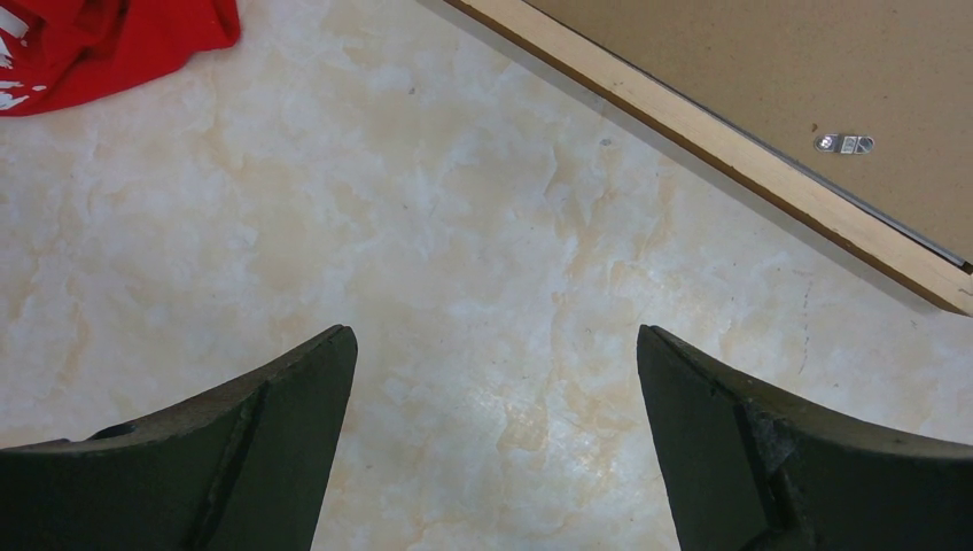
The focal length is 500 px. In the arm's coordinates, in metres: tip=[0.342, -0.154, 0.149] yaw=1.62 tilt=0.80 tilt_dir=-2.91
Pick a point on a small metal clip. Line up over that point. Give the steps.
Small metal clip: at (842, 144)
Going straight down, the gripper lands at: (537, 290)
Error right in the image ≈ 0.146 m
Error up in the image ≈ 0.076 m
Image right, in the arm's axes = (cos(yaw), sin(yaw)) = (cos(1.62), sin(1.62)) = (-0.049, 0.999)
Image up, in the arm's axes = (-sin(yaw), cos(yaw)) = (-0.999, -0.049)
Move = error right · image right + error up · image up = 0.146 · (-0.049, 0.999) + 0.076 · (-0.999, -0.049) = (-0.083, 0.142) m
New position = tip + move = (0.342, -0.154) + (-0.083, 0.142) = (0.259, -0.012) m
Distance to move = √((-0.083)² + 0.142²) = 0.164 m
Lined up before the move (within 0.02 m)? 0.164 ≥ 0.02, so no
